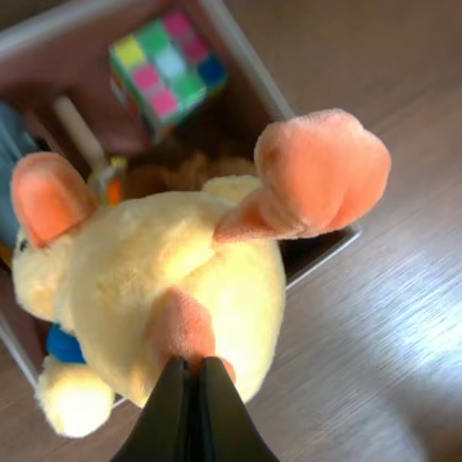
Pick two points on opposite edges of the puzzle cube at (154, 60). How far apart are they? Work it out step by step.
Real span ≈ 6.2 cm
Opposite edges: (133, 33), (193, 110)
Apparent span = √((193 − 133)² + (110 − 33)²) = 98 px
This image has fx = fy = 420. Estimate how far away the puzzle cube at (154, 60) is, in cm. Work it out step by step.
Distance from the camera = focal length × real span / apparent span = 420 × 6.2 / 98 = 26.6 cm
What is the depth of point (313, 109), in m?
0.35
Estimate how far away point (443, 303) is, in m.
0.35
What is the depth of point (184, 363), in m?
0.09
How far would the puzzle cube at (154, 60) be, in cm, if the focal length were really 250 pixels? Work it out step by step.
Distance from the camera = focal length × real span / apparent span = 250 × 6.2 / 98 = 15.8 cm
